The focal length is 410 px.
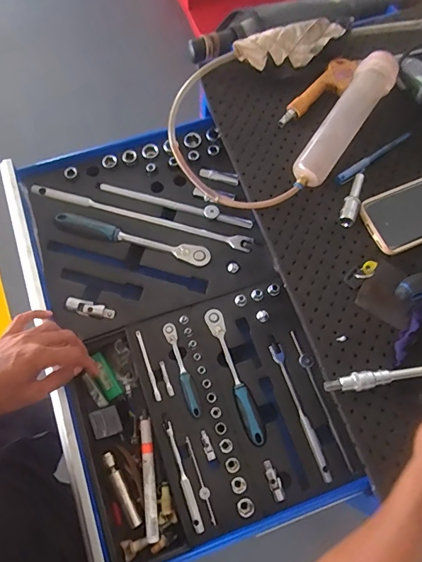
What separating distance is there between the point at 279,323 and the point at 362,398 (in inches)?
6.18

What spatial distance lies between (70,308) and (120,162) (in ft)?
0.819

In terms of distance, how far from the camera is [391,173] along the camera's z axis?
59.2 centimetres

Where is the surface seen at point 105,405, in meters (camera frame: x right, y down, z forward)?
(-0.143, 0.170, 0.561)

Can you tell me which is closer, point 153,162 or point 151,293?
point 151,293

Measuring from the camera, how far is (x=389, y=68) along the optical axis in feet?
1.919

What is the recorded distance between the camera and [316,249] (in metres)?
0.547

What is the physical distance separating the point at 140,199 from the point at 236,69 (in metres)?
0.250

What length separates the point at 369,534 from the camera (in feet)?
1.133

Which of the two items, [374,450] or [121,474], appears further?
[121,474]

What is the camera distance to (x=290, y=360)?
22.63 inches

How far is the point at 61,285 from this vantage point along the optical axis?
60.3cm

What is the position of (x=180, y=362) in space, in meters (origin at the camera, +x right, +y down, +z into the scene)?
(-0.042, 0.113, 0.571)

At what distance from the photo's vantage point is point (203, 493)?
0.514m

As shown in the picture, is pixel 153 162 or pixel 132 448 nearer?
pixel 132 448

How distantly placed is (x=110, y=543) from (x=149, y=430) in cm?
13.9

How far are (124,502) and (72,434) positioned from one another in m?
0.112

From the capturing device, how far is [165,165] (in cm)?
67.4

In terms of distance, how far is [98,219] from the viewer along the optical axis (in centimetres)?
63.8

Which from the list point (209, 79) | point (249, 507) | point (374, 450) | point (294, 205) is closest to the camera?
point (374, 450)

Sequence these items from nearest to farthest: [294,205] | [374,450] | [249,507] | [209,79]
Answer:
[374,450] → [249,507] → [294,205] → [209,79]

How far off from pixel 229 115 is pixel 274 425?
45.1cm

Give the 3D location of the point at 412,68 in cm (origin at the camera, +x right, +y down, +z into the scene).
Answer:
(29.6, -31.2, 60.6)
